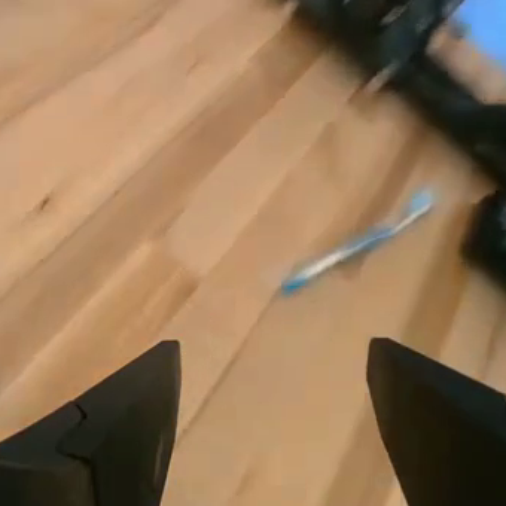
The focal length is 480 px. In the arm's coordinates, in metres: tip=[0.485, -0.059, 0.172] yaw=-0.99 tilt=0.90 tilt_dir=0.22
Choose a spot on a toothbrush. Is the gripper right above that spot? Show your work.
Toothbrush: pixel (423, 200)
Going straight down, the gripper lands at: (121, 449)
Gap right in the picture ~ 0.239 m
Gap up in the picture ~ 0.217 m
Picture right, in the arm's axes = (cos(yaw), sin(yaw)) = (cos(-0.99), sin(-0.99)) = (0.549, -0.836)
Picture up, in the arm's axes = (-sin(yaw), cos(yaw)) = (0.836, 0.549)
Move = gap right * picture right + gap up * picture up = 0.239 * (0.549, -0.836) + 0.217 * (0.836, 0.549) = (0.313, -0.081) m
Goal = tip + move = (0.485, -0.059) + (0.313, -0.081) = (0.798, -0.140) m
Distance to move = sqrt(0.313**2 + (-0.081)**2) = 0.323 m
Lined up (within 0.02 m)? 0.323 >= 0.02, so no
